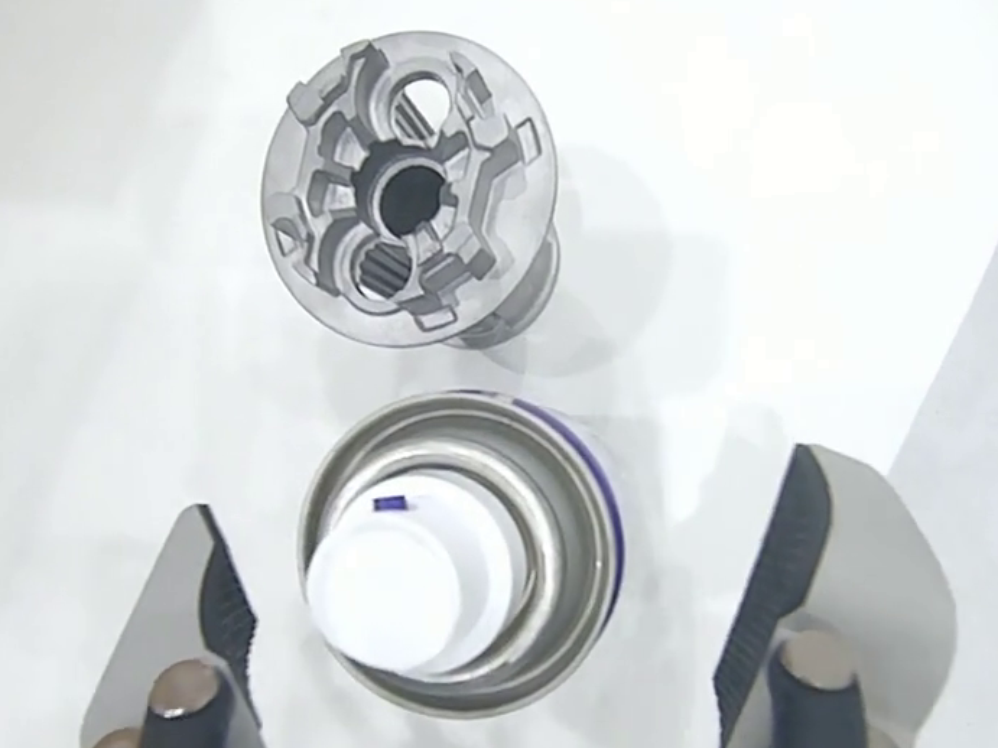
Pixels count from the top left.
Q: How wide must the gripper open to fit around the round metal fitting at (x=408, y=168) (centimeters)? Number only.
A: 5.9
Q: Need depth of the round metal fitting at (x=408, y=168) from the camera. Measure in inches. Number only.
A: 5.2
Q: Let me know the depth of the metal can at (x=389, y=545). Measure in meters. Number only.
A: 0.094
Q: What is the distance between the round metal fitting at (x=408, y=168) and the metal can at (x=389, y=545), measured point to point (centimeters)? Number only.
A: 7.6
